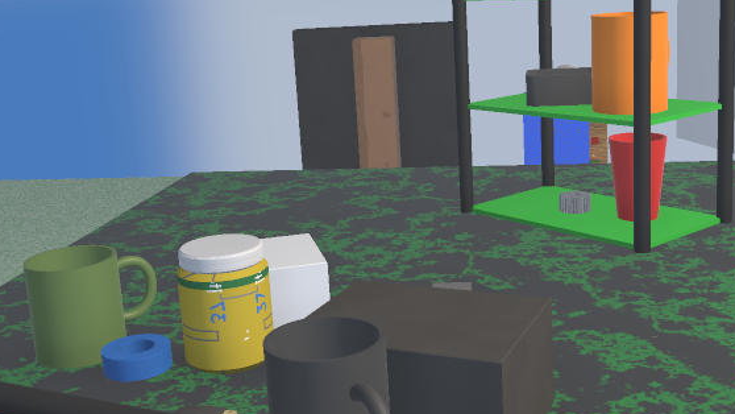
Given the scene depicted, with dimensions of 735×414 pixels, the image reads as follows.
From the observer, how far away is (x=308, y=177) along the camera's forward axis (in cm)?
154.7

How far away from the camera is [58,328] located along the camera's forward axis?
82.2 centimetres

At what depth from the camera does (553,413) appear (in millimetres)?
694

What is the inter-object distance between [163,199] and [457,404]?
932 mm

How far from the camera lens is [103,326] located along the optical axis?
0.836m

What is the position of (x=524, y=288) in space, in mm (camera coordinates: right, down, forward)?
(159, 82, 961)

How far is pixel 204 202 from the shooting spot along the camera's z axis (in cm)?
141.7

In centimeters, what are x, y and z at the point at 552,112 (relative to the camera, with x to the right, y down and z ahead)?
(22.0, -11.2, 112.3)

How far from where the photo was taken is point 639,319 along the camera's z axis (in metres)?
0.859

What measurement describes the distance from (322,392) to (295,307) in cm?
34.2

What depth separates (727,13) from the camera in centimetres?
108.2

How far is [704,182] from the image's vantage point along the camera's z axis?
134.9 centimetres

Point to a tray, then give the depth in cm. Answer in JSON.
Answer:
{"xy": [559, 87], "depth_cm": 116.7}

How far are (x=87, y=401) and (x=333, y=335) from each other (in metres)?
0.220

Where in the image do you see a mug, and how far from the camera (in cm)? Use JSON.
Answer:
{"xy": [79, 302], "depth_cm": 82.0}

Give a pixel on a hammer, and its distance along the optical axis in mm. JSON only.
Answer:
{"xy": [63, 412], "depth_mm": 702}

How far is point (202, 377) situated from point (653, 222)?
610mm
